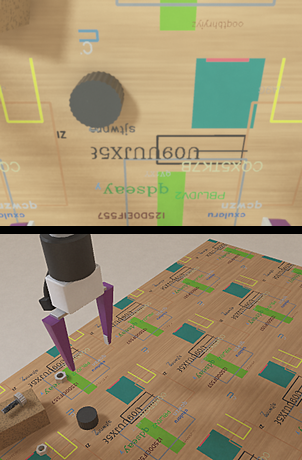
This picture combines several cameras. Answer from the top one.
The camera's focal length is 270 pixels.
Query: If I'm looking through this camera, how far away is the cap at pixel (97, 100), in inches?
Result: Approximately 8.8 in.
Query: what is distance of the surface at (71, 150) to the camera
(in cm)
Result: Approximately 27.3 cm.
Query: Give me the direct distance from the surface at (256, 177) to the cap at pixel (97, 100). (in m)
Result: Approximately 0.186 m.
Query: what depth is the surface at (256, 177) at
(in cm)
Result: Approximately 28.8 cm.
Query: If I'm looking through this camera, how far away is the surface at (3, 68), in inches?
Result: Approximately 9.4 in.
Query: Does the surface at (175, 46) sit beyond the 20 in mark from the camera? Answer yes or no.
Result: No.
